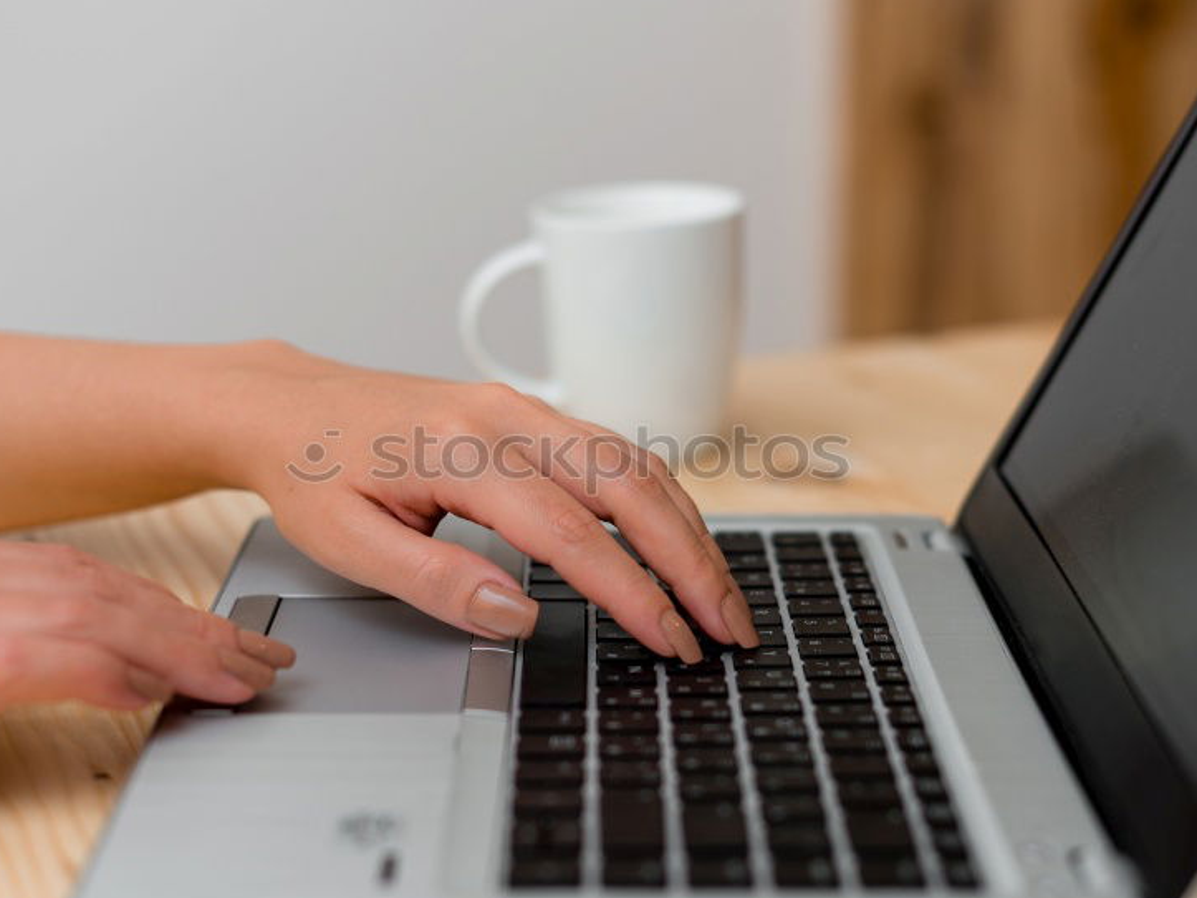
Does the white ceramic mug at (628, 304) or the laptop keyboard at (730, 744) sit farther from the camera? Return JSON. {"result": "white ceramic mug"}
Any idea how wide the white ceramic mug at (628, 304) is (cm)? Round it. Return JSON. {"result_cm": 10}
